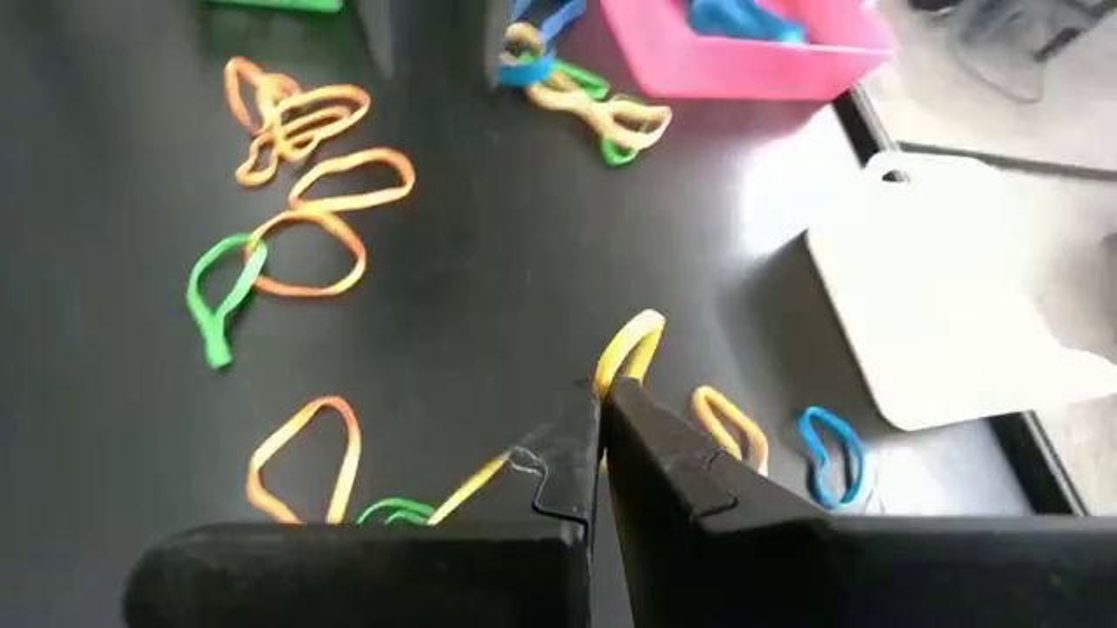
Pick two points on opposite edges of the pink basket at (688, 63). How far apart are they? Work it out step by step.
Physical size ≈ 24.8 cm
Edge pixels: (622, 50), (892, 50)
Size in the image = 892 - 622 = 270 px
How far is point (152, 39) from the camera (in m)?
0.351
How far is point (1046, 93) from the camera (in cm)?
272.4
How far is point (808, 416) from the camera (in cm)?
37.7
